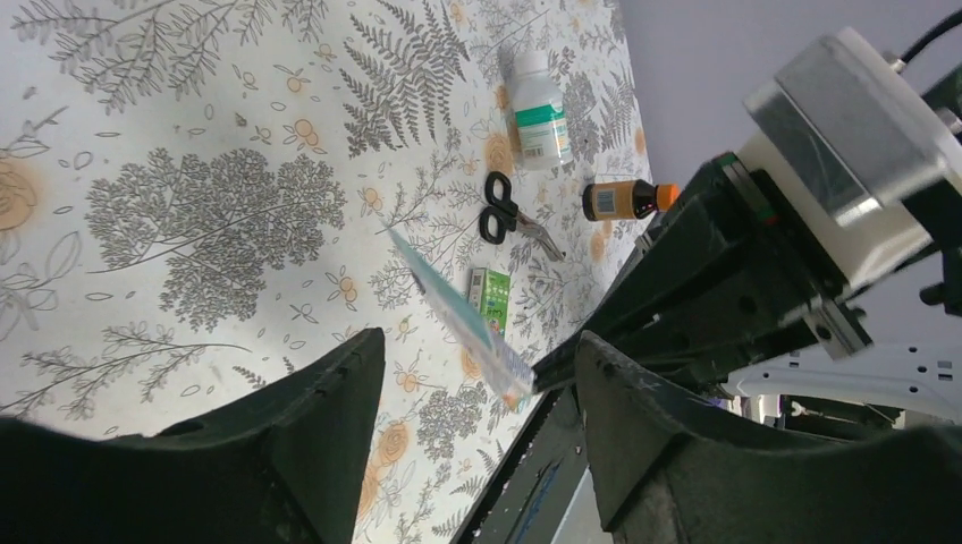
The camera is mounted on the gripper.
Are you pointing at the packet at <454, 309> closely enough that the miss is under 0.05 metres? Format: JSON
Answer:
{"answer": true}
Exercise: find the lateral displacement from the fingertips to the amber bottle at <618, 201>. Measure in metres. Format: JSON Count right as positive.
Answer:
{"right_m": 0.154}
how far do the fingers have to go forward to get to the packet at <454, 309>
Measure in metres. Format: JSON
Answer:
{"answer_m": 0.026}
which way to nudge the arm for the scissors at <511, 217>, left or right
Format: JSON
Answer:
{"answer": "right"}
From the fingertips, how far forward (along the gripper axis) is the amber bottle at <618, 201> (metres)? Format: JSON
Answer:
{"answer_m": 0.336}
Still short of the scissors at <511, 217> after the jaws advance 0.4 metres straight ahead? Format: JSON
Answer:
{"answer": false}
